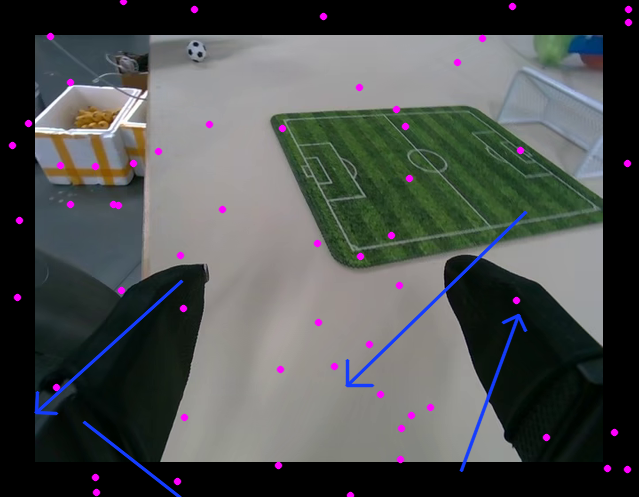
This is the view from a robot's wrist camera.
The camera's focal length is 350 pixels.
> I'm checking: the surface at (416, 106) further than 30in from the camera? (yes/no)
no
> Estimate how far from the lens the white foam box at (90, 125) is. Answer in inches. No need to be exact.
about 54in
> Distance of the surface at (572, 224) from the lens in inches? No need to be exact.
about 10in
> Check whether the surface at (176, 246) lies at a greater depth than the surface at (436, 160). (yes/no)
no
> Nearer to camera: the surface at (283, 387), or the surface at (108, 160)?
the surface at (283, 387)
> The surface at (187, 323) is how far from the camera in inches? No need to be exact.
about 3in
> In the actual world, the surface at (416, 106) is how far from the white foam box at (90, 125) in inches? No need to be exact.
about 57in
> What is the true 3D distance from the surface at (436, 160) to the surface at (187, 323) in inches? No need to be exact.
about 10in
